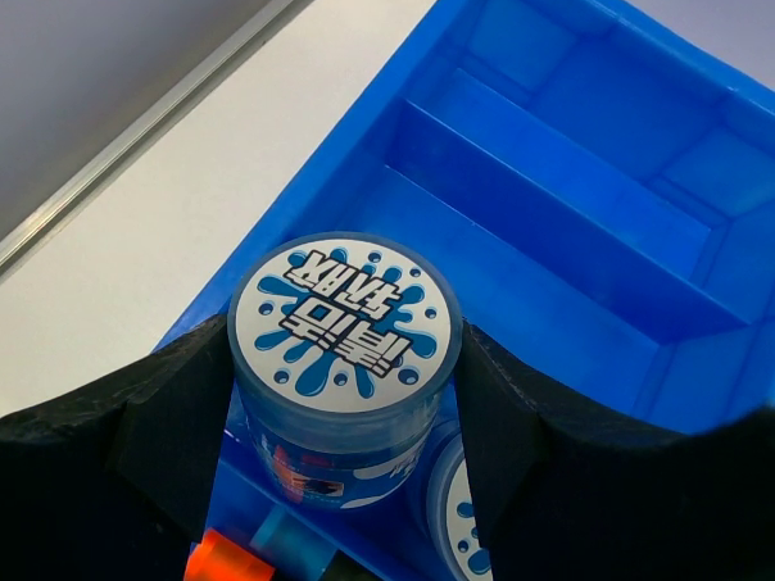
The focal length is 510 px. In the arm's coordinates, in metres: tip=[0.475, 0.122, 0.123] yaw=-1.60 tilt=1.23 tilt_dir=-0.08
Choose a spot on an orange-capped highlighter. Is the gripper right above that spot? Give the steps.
Orange-capped highlighter: at (217, 561)
Going straight down, the gripper lands at: (343, 334)
Error right in the picture ≈ -0.040 m
Error up in the picture ≈ -0.075 m
Picture right, in the arm's axes = (cos(yaw), sin(yaw)) = (cos(-1.60), sin(-1.60)) = (-0.029, -1.000)
Picture up, in the arm's axes = (-sin(yaw), cos(yaw)) = (1.000, -0.029)
Move = error right × picture right + error up × picture up = -0.040 × (-0.029, -1.000) + (-0.075) × (1.000, -0.029) = (-0.074, 0.042) m
Target = tip + move = (0.475, 0.122) + (-0.074, 0.042) = (0.401, 0.164) m
Length of the move = √((-0.074)² + 0.042²) = 0.085 m
Lined up (within 0.02 m)? 0.085 ≥ 0.02, so no
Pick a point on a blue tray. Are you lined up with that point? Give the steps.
Blue tray: at (576, 163)
Going straight down, the gripper lands at: (343, 334)
Error right in the picture ≈ 0.142 m
Error up in the picture ≈ 0.128 m
Picture right, in the arm's axes = (cos(yaw), sin(yaw)) = (cos(-1.60), sin(-1.60)) = (-0.029, -1.000)
Picture up, in the arm's axes = (-sin(yaw), cos(yaw)) = (1.000, -0.029)
Move = error right × picture right + error up × picture up = 0.142 × (-0.029, -1.000) + 0.128 × (1.000, -0.029) = (0.124, -0.146) m
Target = tip + move = (0.475, 0.122) + (0.124, -0.146) = (0.599, -0.024) m
Length of the move = √(0.124² + (-0.146)²) = 0.192 m
Lined up (within 0.02 m)? 0.192 ≥ 0.02, so no
